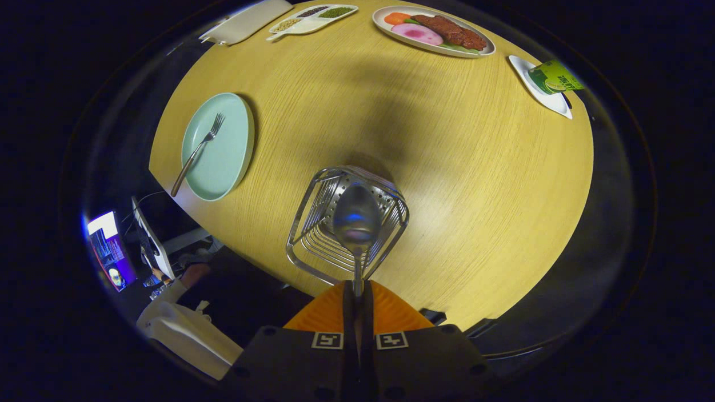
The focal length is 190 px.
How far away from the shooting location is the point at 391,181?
217 millimetres

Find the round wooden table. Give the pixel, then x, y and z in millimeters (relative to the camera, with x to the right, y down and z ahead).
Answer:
[475, 185], at (146, -23, 198)

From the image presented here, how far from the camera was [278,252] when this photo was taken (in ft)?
0.893

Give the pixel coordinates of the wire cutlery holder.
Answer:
(315, 226)

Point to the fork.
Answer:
[198,151]

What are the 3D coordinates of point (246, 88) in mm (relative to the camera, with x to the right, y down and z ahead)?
(-188, -224, 218)

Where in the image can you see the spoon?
[356,218]

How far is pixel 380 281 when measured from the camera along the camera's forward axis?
250 mm

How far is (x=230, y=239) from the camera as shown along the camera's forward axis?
0.290 m

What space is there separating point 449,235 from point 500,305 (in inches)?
9.43

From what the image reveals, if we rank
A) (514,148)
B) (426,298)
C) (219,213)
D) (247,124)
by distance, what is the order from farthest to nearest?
(219,213) → (426,298) → (247,124) → (514,148)

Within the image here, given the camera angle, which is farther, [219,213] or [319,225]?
[219,213]

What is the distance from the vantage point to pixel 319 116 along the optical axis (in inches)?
8.43

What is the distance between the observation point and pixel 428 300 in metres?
0.245

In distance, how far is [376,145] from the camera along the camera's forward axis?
0.691 ft

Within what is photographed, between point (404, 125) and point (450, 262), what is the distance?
0.214m

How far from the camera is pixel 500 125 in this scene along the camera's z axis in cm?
17.3

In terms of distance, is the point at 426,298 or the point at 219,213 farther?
the point at 219,213

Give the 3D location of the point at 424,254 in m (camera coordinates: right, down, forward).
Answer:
(0.090, 0.082, 0.229)

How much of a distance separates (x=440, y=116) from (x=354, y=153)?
11.9 centimetres

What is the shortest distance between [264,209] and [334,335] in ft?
0.792

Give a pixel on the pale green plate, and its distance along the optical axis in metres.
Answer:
(230, 163), 0.247 metres
